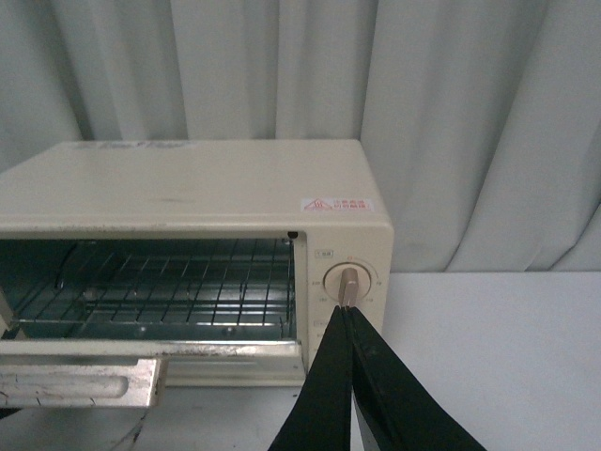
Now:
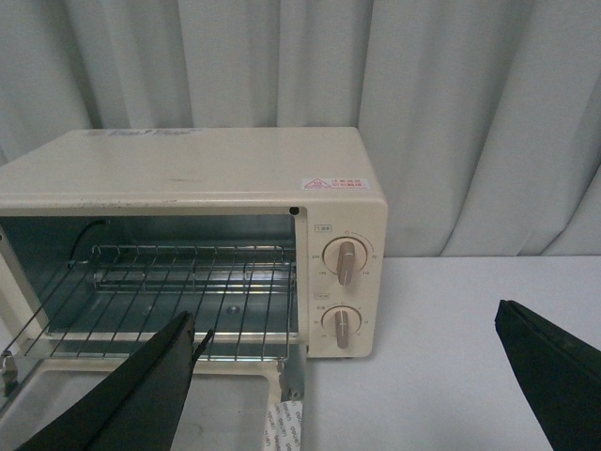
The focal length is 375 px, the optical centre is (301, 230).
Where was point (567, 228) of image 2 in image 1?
[578, 243]
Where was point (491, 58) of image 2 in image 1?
[501, 68]
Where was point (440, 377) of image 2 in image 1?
[448, 405]
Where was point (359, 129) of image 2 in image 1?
[362, 141]
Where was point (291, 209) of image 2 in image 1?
[290, 233]
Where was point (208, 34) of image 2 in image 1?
[203, 42]
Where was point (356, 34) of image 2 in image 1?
[359, 42]
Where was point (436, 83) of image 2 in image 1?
[443, 94]
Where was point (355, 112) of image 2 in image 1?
[358, 121]
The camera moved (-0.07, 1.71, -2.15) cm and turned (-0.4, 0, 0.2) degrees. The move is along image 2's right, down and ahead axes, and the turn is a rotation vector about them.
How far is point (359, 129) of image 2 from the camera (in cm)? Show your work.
Same point in image 1: (362, 141)
Lens distortion: small
With the camera's turn undone = (362, 141) rotated by (0.4, 0, -0.2) degrees = (362, 138)
Parallax in y = 138 - 129 = 9 px, too small to triangulate
Estimated depth ~ 45.3 cm
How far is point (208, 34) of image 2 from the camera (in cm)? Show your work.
Same point in image 1: (203, 42)
Lens distortion: small
With the camera's turn undone = (203, 42) rotated by (0.4, 0, -0.2) degrees = (202, 39)
Parallax in x = 202 - 208 = -6 px, too small to triangulate
Estimated depth ~ 39.3 cm
